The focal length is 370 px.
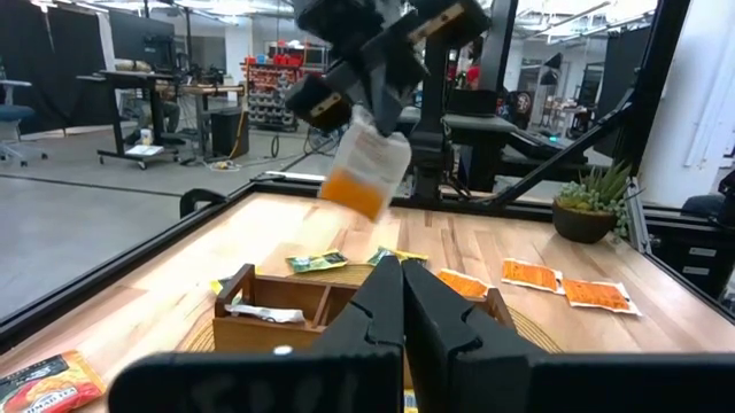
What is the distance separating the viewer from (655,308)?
513 millimetres

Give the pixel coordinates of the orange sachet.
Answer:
(360,176)

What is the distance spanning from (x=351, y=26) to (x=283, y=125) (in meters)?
4.35

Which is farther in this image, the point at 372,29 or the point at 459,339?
the point at 372,29

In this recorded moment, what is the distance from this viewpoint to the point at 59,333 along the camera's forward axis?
37.8 centimetres

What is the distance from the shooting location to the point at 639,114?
65.9 cm

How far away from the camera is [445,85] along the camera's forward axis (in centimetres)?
68.9

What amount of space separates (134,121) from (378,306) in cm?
483.9

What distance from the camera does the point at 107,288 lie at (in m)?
0.46

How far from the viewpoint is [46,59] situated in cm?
365.8

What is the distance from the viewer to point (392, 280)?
0.09 meters

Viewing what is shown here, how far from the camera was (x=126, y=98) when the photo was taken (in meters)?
3.92

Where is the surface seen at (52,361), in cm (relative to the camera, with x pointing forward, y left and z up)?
(32.6, 28.2, -13.4)

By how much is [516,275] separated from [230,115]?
3735 millimetres

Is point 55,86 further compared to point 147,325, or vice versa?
point 55,86

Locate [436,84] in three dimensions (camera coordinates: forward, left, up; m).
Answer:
(0.684, -0.122, 0.233)

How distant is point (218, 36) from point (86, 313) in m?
4.67

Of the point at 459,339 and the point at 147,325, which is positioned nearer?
the point at 459,339
